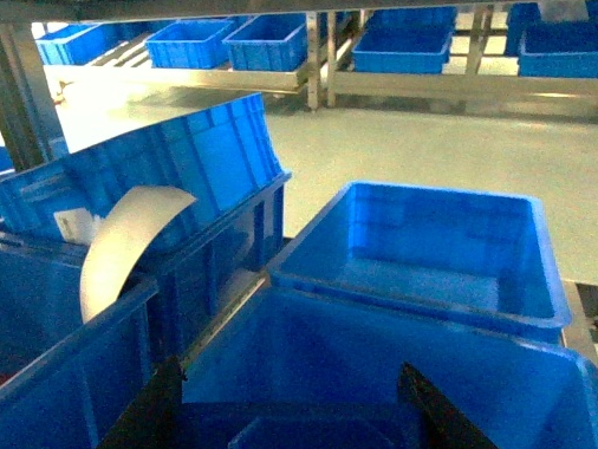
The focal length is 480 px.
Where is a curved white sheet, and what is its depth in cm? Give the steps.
Position in the image: (124, 240)
Edge pixels: (80, 295), (166, 187)
Apparent span = √((166 - 80)² + (295 - 187)²) = 138 px
Real span ≈ 16.8 cm
Distance = focal length × real span / apparent span = 480 × 16.8 / 138 = 58.4 cm
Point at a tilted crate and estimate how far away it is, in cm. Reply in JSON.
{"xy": [183, 163], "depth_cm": 67.4}
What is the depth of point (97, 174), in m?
0.616
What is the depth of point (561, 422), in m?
0.410
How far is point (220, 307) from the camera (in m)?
0.771
